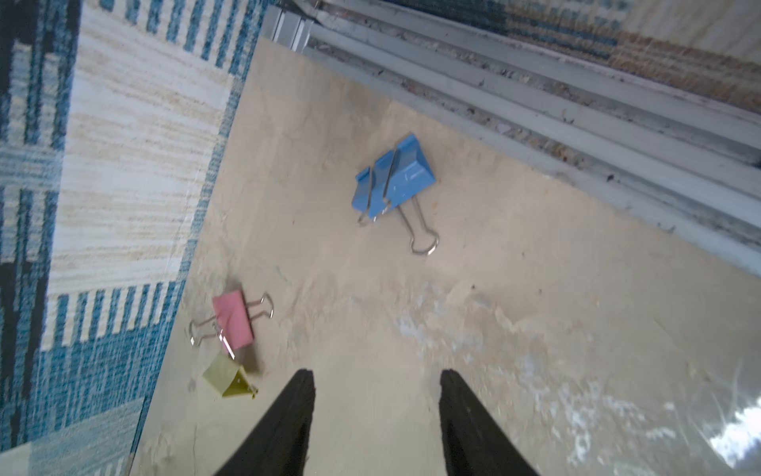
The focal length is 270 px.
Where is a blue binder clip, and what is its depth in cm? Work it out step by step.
Position in the image: (389, 184)
Edge pixels: (378, 159), (422, 255)
Apparent size = √((422 - 378)² + (255 - 159)²) = 106 px
Actual size ≈ 6.8 cm
Distance from the camera = focal length × actual size / apparent size = 270 × 6.8 / 106 = 17.3 cm
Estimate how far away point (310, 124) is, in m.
0.23
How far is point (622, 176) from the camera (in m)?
0.14
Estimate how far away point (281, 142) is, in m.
0.24
